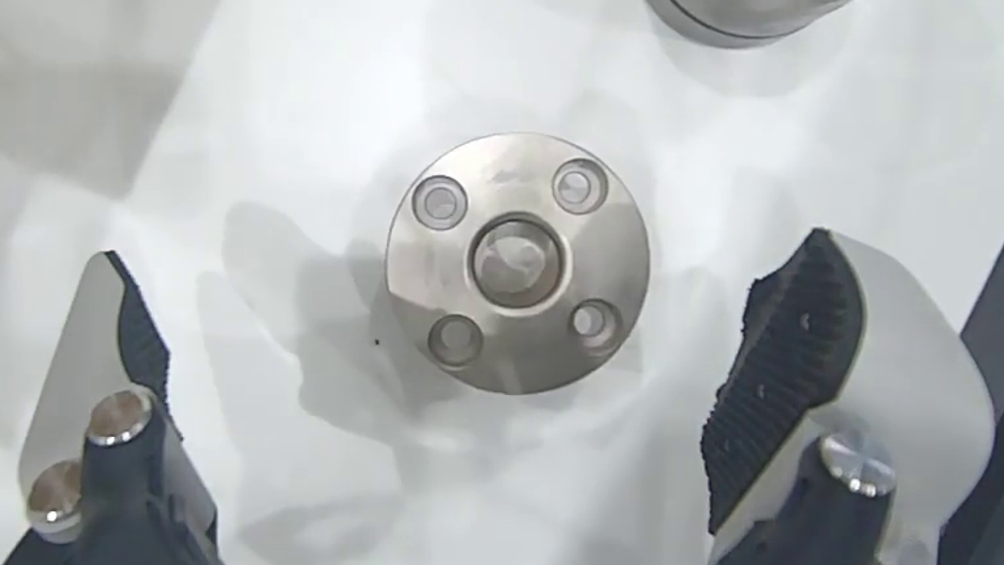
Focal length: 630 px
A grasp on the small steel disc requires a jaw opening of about 55mm.
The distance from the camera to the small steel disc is 131mm.
